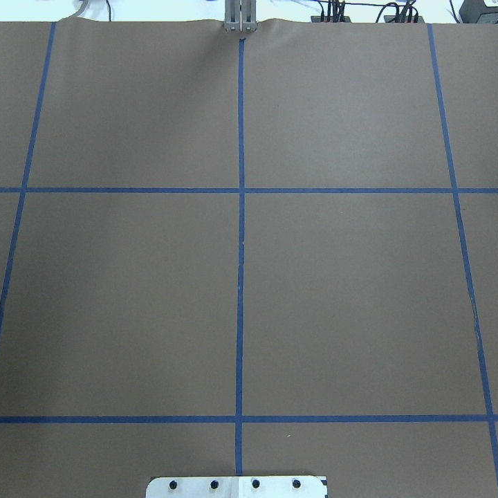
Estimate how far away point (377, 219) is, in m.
0.885
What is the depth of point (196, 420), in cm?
76.0
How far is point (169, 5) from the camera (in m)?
1.202
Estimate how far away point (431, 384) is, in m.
0.785
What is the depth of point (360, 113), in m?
0.971
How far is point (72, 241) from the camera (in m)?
0.861
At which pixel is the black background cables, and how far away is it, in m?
(336, 8), 1.131 m
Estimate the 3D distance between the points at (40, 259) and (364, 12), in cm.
95.5
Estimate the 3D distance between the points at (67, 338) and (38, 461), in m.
0.187
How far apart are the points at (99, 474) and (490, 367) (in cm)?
64.1
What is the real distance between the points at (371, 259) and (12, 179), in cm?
67.4
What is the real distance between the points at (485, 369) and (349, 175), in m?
0.410
